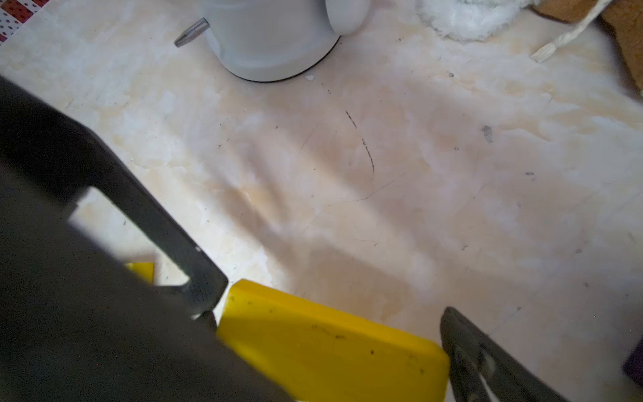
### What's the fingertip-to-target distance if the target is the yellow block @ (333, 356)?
0.4 inches in a straight line.

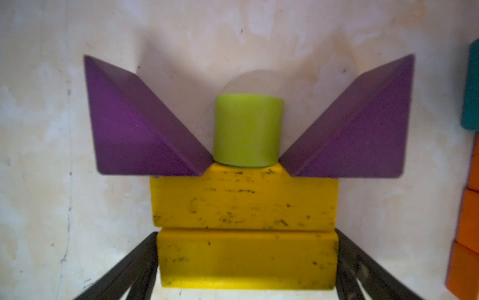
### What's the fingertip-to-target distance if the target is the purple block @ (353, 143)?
2.9 inches in a straight line.

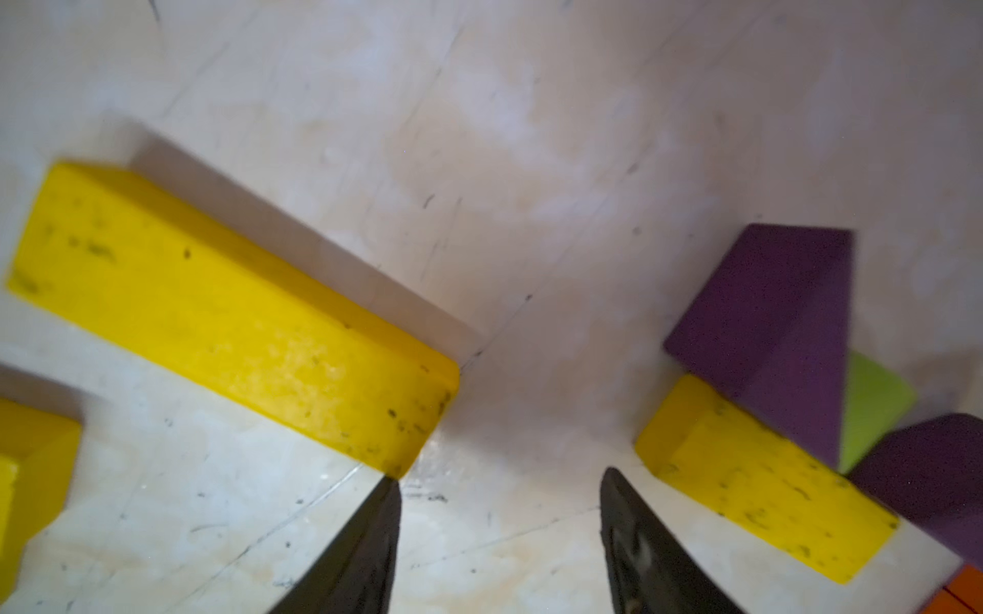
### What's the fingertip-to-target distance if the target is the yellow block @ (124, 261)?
3.9 inches in a straight line.

